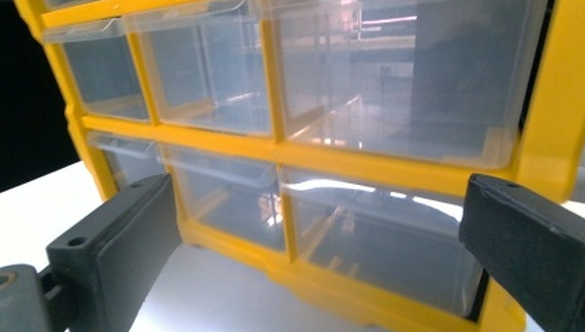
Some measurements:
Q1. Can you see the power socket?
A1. no

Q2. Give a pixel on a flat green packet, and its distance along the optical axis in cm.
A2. no flat green packet visible

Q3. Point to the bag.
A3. not in the image

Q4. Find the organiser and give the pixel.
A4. 385,171

